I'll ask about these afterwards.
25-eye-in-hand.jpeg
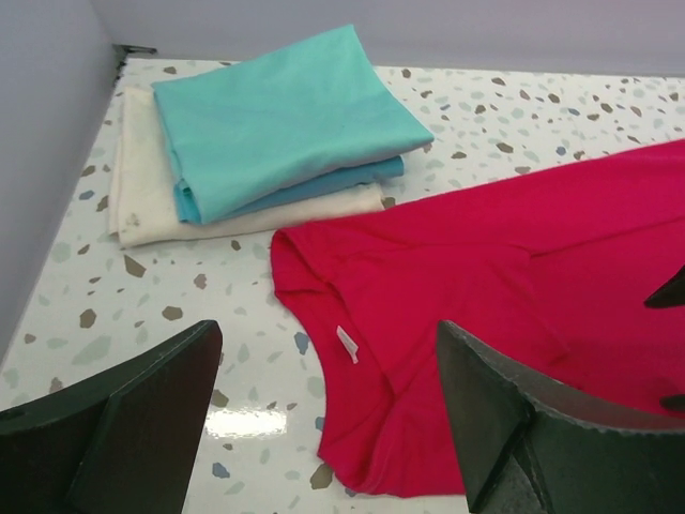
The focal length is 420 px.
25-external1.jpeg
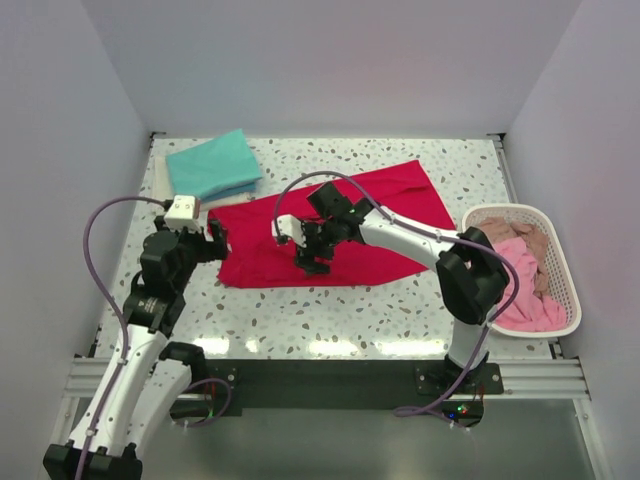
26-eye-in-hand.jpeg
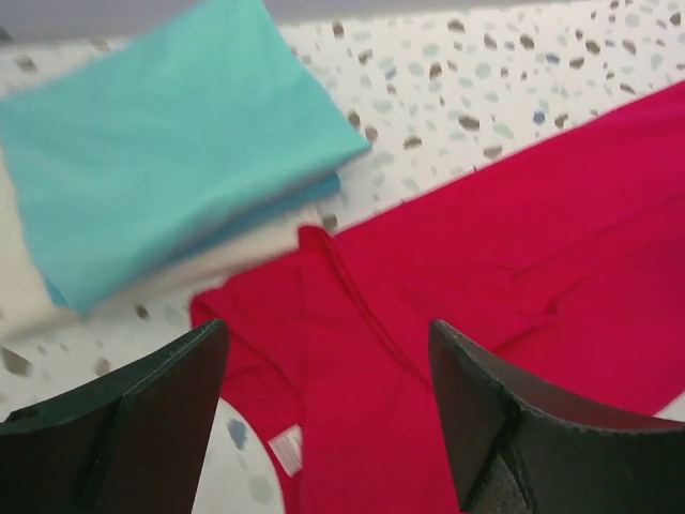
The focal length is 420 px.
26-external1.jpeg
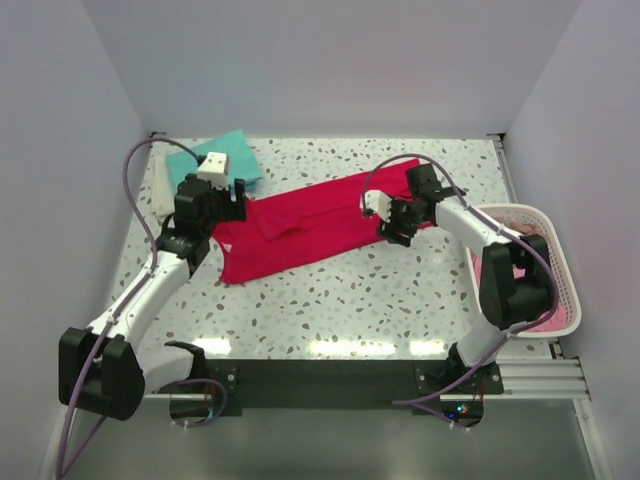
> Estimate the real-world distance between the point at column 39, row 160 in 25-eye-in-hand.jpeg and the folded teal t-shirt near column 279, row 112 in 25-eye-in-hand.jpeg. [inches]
It comes to 10.3 inches.
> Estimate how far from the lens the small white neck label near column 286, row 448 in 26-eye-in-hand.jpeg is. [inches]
It's roughly 11.6 inches from the lens.
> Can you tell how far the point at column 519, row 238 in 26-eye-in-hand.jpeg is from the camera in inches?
Roughly 14.0 inches from the viewpoint.
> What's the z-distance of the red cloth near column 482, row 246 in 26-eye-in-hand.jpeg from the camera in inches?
Somewhere near 13.9 inches.
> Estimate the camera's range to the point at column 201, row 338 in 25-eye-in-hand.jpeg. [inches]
Approximately 5.0 inches.
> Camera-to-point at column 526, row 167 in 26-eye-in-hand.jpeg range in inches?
15.0 inches or so.
